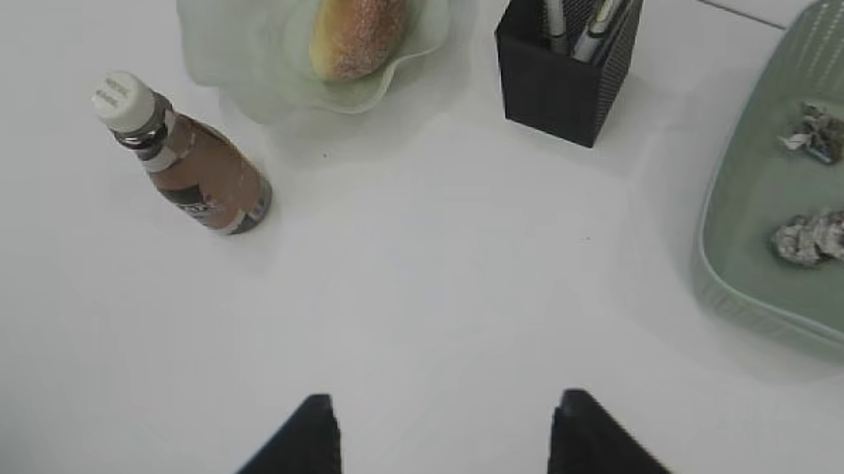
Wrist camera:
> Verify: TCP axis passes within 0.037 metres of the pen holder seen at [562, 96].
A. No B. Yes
A
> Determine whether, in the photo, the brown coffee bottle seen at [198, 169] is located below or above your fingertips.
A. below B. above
B
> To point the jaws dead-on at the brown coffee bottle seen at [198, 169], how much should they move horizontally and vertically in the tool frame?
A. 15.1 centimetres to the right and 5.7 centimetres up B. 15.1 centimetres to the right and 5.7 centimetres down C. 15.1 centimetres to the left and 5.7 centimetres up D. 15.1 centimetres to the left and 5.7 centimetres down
D
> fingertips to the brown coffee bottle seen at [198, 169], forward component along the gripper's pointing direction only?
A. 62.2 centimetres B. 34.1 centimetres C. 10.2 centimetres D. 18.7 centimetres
B
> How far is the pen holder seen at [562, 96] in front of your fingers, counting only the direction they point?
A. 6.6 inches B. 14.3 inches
B
